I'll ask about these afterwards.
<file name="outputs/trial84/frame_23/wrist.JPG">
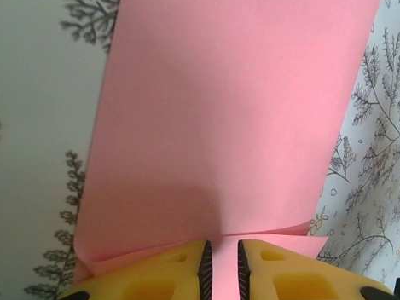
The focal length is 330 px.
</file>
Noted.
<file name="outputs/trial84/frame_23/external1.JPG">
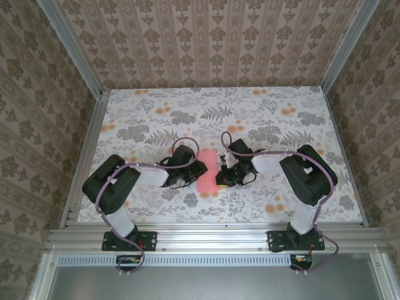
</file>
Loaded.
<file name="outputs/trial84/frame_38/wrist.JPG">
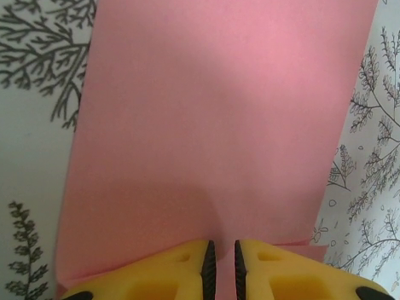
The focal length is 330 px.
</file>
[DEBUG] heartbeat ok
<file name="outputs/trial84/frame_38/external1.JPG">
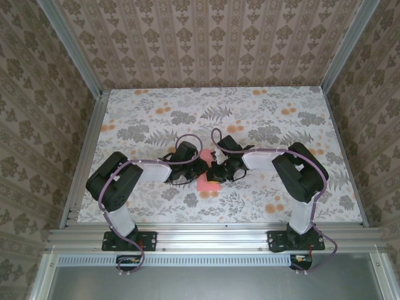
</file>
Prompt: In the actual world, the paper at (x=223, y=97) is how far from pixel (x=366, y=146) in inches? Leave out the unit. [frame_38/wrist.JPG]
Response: 3.7

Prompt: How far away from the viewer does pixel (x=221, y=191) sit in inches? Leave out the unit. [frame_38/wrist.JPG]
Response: 3.6

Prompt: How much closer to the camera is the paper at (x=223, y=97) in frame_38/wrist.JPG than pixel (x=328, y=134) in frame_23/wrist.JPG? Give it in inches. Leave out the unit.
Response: 1.6

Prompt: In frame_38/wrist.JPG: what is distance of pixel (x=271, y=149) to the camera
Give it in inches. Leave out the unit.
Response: 3.9

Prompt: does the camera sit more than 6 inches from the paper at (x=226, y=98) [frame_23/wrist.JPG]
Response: nope

